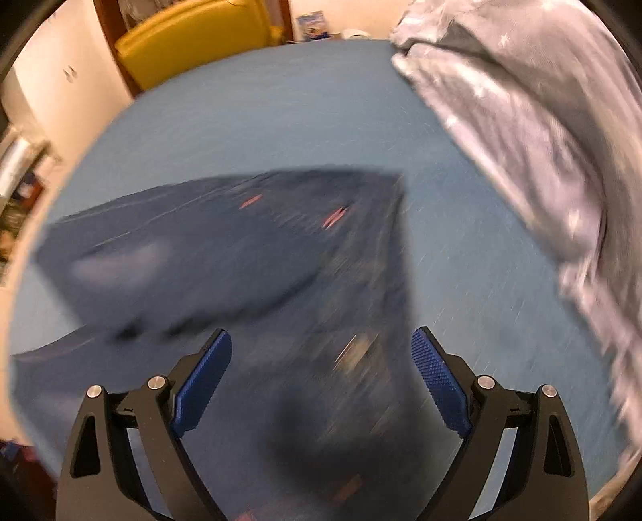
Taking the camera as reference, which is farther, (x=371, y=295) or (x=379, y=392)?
(x=371, y=295)

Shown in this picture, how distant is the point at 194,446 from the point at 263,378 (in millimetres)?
96

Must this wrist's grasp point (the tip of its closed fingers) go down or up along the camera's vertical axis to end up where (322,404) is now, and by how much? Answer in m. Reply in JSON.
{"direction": "down", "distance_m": 0.060}

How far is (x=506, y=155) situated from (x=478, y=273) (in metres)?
0.203

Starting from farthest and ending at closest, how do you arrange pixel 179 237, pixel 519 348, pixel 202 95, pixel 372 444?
pixel 202 95 → pixel 179 237 → pixel 519 348 → pixel 372 444

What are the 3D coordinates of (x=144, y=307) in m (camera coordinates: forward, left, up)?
(0.206, 0.186, -0.042)

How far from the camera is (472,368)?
0.618ft

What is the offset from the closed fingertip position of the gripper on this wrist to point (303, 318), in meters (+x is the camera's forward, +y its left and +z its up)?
(0.061, 0.018, -0.004)

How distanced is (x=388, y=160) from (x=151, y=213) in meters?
0.350

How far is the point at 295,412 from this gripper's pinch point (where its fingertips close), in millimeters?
71

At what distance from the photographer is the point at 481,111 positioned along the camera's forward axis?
28.2 cm

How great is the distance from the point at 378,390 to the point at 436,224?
0.638 feet

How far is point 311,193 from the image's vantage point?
0.256m

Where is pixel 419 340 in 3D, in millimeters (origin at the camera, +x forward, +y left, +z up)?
(106, -44, -34)

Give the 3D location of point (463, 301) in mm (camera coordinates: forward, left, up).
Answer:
(220, -139, -35)

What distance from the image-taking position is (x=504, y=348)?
19.1 cm

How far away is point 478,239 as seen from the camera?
250 mm

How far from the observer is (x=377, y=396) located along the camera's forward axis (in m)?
0.160

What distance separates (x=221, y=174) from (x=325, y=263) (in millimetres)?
251

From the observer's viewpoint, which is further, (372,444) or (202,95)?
(202,95)

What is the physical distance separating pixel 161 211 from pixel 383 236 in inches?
11.69

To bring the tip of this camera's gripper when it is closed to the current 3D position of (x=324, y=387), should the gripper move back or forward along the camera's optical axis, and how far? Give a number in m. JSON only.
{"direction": "forward", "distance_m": 0.032}

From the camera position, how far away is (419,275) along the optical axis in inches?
9.38

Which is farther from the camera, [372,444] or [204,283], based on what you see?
[204,283]

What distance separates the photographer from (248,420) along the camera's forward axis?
0.152 meters

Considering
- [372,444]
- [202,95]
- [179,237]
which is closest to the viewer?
[372,444]

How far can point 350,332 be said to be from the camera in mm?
188
